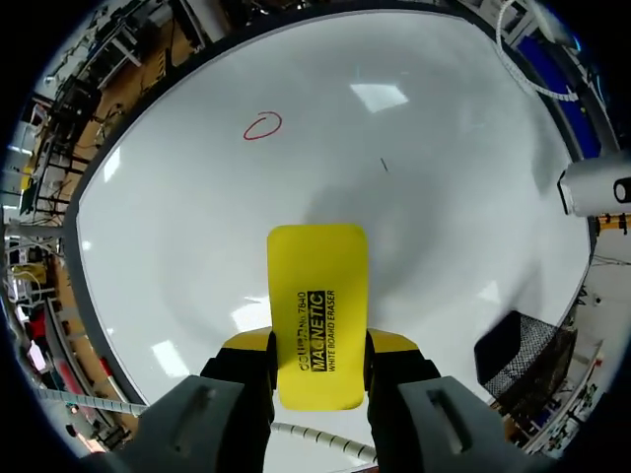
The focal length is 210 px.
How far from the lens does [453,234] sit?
0.496ft

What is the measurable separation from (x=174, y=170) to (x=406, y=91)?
24.4 centimetres

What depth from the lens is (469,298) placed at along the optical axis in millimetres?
150

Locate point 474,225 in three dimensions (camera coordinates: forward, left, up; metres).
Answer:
(0.150, -0.140, 0.015)

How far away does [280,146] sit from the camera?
0.157 m

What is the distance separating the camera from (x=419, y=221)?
153 mm

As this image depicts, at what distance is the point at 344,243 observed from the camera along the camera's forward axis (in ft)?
0.301

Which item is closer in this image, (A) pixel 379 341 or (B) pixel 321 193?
(A) pixel 379 341

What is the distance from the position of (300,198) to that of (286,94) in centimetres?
10.6

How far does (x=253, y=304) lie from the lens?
157 mm

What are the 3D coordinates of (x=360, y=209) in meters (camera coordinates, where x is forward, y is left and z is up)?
(0.154, -0.030, 0.024)

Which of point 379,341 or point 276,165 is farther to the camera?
point 276,165

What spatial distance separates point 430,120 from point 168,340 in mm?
348

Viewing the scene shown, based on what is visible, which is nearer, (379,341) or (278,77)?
(379,341)

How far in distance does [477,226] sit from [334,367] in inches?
6.61

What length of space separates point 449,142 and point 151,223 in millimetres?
304

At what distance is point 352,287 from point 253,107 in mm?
177

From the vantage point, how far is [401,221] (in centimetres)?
15.3

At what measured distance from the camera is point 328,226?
92 millimetres

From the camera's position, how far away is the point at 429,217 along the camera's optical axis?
5.99 inches

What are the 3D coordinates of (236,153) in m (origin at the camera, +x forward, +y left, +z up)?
(0.158, 0.073, 0.076)
